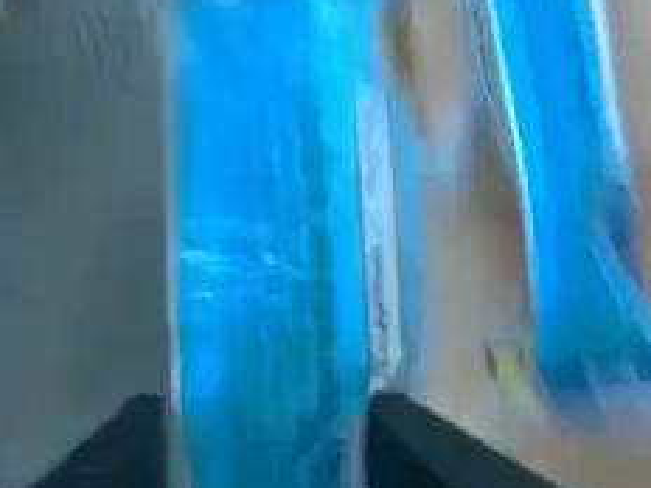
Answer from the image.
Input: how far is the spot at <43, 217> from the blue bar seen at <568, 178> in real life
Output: 16.8 centimetres
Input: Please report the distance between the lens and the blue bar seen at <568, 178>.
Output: 20.0 centimetres
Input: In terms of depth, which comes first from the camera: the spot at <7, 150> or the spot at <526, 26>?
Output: the spot at <526, 26>
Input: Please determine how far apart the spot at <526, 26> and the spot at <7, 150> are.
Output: 17.6 centimetres
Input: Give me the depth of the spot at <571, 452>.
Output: 21.8 centimetres
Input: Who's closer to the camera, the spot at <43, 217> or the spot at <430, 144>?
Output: the spot at <430, 144>
